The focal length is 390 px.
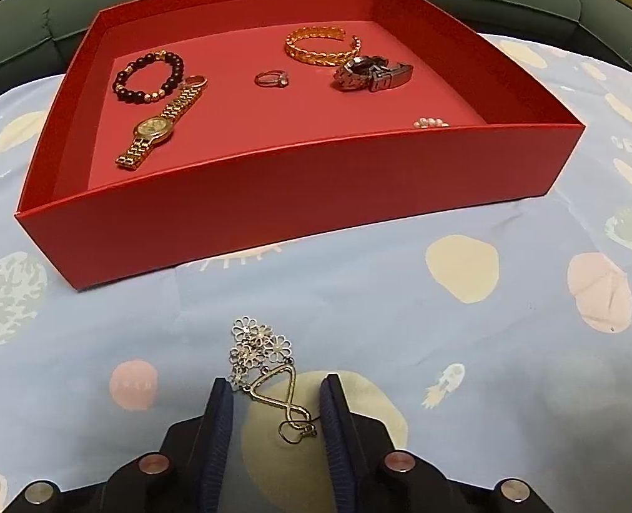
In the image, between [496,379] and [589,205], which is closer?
[496,379]

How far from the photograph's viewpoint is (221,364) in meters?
0.126

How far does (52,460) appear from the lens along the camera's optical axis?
9.9 centimetres

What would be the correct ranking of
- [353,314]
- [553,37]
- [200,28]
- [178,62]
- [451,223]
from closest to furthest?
[353,314] → [451,223] → [178,62] → [200,28] → [553,37]

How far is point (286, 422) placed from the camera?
0.116 m

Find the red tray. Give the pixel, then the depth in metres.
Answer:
(296, 187), 0.132 metres

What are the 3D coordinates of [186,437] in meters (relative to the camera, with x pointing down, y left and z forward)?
(0.044, 0.031, 0.083)

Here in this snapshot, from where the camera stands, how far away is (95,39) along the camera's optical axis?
0.211 m

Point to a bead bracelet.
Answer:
[149, 76]

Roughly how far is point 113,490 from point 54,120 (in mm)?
155

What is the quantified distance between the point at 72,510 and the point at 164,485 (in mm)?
23

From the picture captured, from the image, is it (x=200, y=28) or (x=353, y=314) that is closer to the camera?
(x=353, y=314)

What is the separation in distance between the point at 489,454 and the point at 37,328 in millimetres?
182

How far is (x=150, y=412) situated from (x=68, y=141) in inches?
5.22

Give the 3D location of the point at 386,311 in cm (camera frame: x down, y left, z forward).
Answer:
(2.0, -2.6, 14.1)

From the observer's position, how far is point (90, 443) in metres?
0.105

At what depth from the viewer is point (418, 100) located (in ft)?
0.749

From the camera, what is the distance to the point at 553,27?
2.677 feet

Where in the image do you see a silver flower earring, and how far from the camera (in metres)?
(267, 369), 0.126 metres

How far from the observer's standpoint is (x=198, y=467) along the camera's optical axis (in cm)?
7.3
